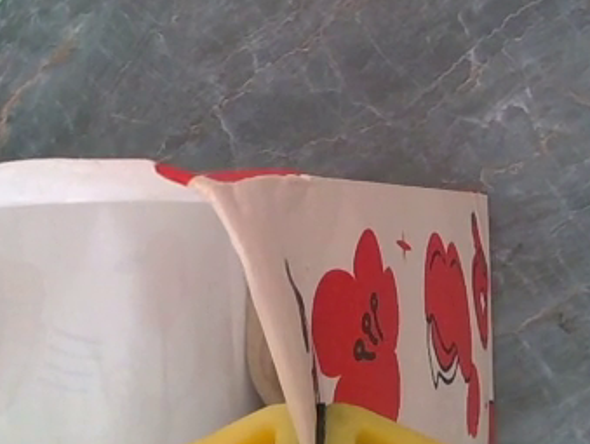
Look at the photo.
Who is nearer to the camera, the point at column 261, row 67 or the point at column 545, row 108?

the point at column 545, row 108

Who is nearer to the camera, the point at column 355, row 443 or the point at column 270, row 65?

the point at column 355, row 443

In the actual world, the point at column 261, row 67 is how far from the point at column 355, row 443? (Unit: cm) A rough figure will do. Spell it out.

thirty centimetres

